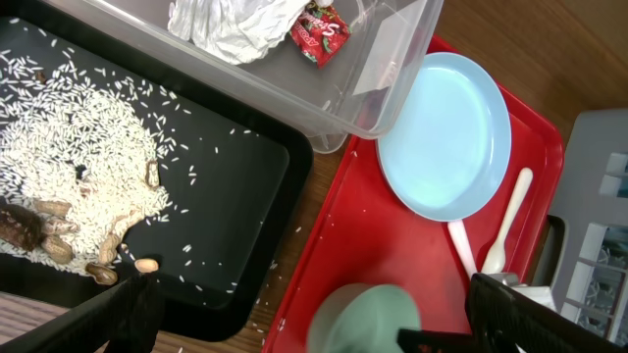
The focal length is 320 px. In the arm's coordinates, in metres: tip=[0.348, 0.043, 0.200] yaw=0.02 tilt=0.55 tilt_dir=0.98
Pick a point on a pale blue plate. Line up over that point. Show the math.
Pale blue plate: pixel (444, 150)
Going straight down, the gripper lands at: (238, 210)
Offset right in the image ≈ 0.232 m
Offset up in the image ≈ 0.064 m
Image right, in the arm's axes = (cos(yaw), sin(yaw)) = (cos(0.02), sin(0.02)) = (1.000, 0.020)
Image up, in the arm's axes = (-sin(yaw), cos(yaw)) = (-0.020, 1.000)
Move = offset right * image right + offset up * image up = 0.232 * (1.000, 0.020) + 0.064 * (-0.020, 1.000) = (0.231, 0.069) m
Target = tip + move = (0.348, 0.043) + (0.231, 0.069) = (0.579, 0.112) m
Length of the move = sqrt(0.231^2 + 0.069^2) = 0.241 m
Lined up before moving (within 0.02 m)? 0.241 >= 0.02, so no
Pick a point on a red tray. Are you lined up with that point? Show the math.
Red tray: pixel (376, 245)
Going straight down, the gripper lands at: (238, 210)
Offset right in the image ≈ 0.146 m
Offset up in the image ≈ -0.042 m
Image right, in the arm's axes = (cos(yaw), sin(yaw)) = (cos(0.02), sin(0.02)) = (1.000, 0.020)
Image up, in the arm's axes = (-sin(yaw), cos(yaw)) = (-0.020, 1.000)
Move = offset right * image right + offset up * image up = 0.146 * (1.000, 0.020) + (-0.042) * (-0.020, 1.000) = (0.147, -0.039) m
Target = tip + move = (0.348, 0.043) + (0.147, -0.039) = (0.495, 0.004) m
Length of the move = sqrt(0.147^2 + (-0.039)^2) = 0.152 m
Lined up (within 0.02 m)? 0.152 >= 0.02, so no
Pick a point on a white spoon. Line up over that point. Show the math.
White spoon: pixel (496, 258)
Going straight down, the gripper lands at: (238, 210)
Offset right in the image ≈ 0.315 m
Offset up in the image ≈ -0.068 m
Image right, in the arm's axes = (cos(yaw), sin(yaw)) = (cos(0.02), sin(0.02)) = (1.000, 0.020)
Image up, in the arm's axes = (-sin(yaw), cos(yaw)) = (-0.020, 1.000)
Move = offset right * image right + offset up * image up = 0.315 * (1.000, 0.020) + (-0.068) * (-0.020, 1.000) = (0.316, -0.062) m
Target = tip + move = (0.348, 0.043) + (0.316, -0.062) = (0.664, -0.019) m
Length of the move = sqrt(0.316^2 + (-0.062)^2) = 0.322 m
Lined up before moving (within 0.02 m)? 0.322 >= 0.02, so no
